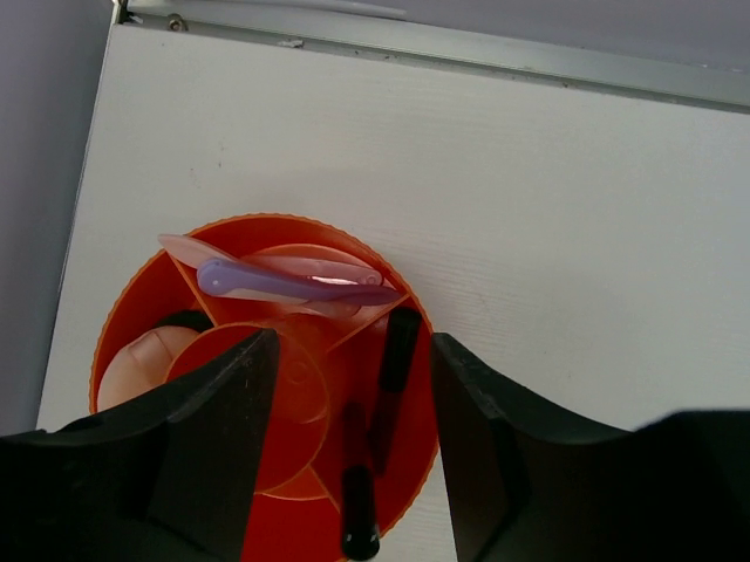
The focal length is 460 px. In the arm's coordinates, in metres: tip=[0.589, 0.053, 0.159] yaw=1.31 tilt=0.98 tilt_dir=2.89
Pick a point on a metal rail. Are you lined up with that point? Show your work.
Metal rail: at (469, 53)
Going straight down, the gripper lands at: (361, 338)
Error right in the picture ~ 0.065 m
Error up in the picture ~ 0.179 m
Picture right, in the arm's axes = (cos(yaw), sin(yaw)) = (cos(1.31), sin(1.31)) = (0.258, 0.966)
Picture up, in the arm's axes = (-sin(yaw), cos(yaw)) = (-0.966, 0.258)
Move = error right * picture right + error up * picture up = 0.065 * (0.258, 0.966) + 0.179 * (-0.966, 0.258) = (-0.156, 0.109) m
Target = tip + move = (0.589, 0.053) + (-0.156, 0.109) = (0.433, 0.162) m
Length of the move = sqrt((-0.156)**2 + 0.109**2) = 0.190 m
Lined up (within 0.02 m)? 0.190 >= 0.02, so no
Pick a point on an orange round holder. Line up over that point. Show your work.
Orange round holder: at (415, 473)
Going straight down, the gripper lands at: (361, 338)
Error right in the picture ~ 0.024 m
Error up in the picture ~ -0.058 m
Picture right, in the arm's axes = (cos(yaw), sin(yaw)) = (cos(1.31), sin(1.31)) = (0.258, 0.966)
Picture up, in the arm's axes = (-sin(yaw), cos(yaw)) = (-0.966, 0.258)
Move = error right * picture right + error up * picture up = 0.024 * (0.258, 0.966) + (-0.058) * (-0.966, 0.258) = (0.062, 0.008) m
Target = tip + move = (0.589, 0.053) + (0.062, 0.008) = (0.651, 0.061) m
Length of the move = sqrt(0.062**2 + 0.008**2) = 0.063 m
Lined up before moving (within 0.02 m)? 0.063 >= 0.02, so no
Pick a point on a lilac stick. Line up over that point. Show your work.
Lilac stick: at (293, 281)
Going straight down, the gripper lands at: (361, 338)
Error right in the picture ~ -0.030 m
Error up in the picture ~ 0.025 m
Picture right, in the arm's axes = (cos(yaw), sin(yaw)) = (cos(1.31), sin(1.31)) = (0.258, 0.966)
Picture up, in the arm's axes = (-sin(yaw), cos(yaw)) = (-0.966, 0.258)
Move = error right * picture right + error up * picture up = -0.030 * (0.258, 0.966) + 0.025 * (-0.966, 0.258) = (-0.032, -0.023) m
Target = tip + move = (0.589, 0.053) + (-0.032, -0.023) = (0.557, 0.030) m
Length of the move = sqrt((-0.032)**2 + (-0.023)**2) = 0.039 m
Lined up before moving (within 0.02 m)? 0.039 >= 0.02, so no
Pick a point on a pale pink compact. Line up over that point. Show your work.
Pale pink compact: at (135, 363)
Going straight down, the gripper lands at: (361, 338)
Error right in the picture ~ -0.093 m
Error up in the picture ~ -0.011 m
Picture right, in the arm's axes = (cos(yaw), sin(yaw)) = (cos(1.31), sin(1.31)) = (0.258, 0.966)
Picture up, in the arm's axes = (-sin(yaw), cos(yaw)) = (-0.966, 0.258)
Move = error right * picture right + error up * picture up = -0.093 * (0.258, 0.966) + (-0.011) * (-0.966, 0.258) = (-0.013, -0.093) m
Target = tip + move = (0.589, 0.053) + (-0.013, -0.093) = (0.576, -0.040) m
Length of the move = sqrt((-0.013)**2 + (-0.093)**2) = 0.094 m
Lined up before moving (within 0.02 m)? 0.094 >= 0.02, so no
